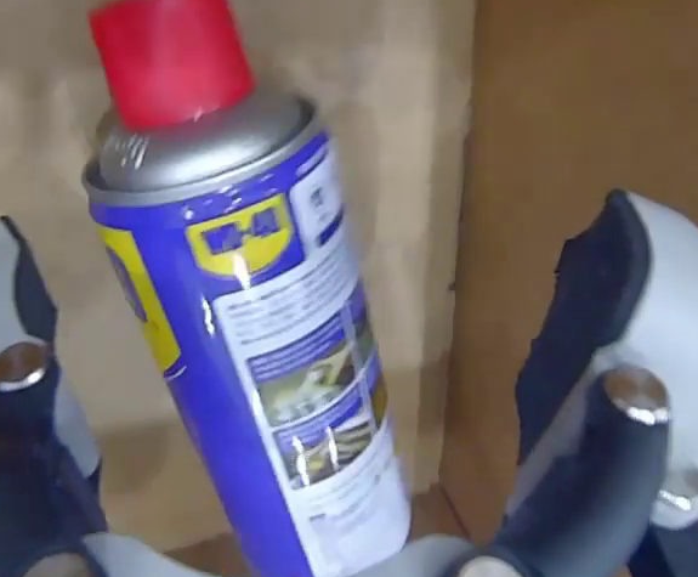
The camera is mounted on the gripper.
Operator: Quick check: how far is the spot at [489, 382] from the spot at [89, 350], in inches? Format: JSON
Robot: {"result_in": 5.7}
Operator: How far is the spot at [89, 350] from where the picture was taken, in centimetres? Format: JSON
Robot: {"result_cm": 19.9}
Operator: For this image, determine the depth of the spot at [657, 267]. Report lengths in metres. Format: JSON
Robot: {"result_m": 0.087}
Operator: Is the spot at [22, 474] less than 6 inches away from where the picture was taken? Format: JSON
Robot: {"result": true}
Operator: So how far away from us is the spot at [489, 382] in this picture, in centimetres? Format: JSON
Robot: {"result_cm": 22.8}
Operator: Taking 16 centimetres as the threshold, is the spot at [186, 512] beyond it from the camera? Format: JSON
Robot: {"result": true}
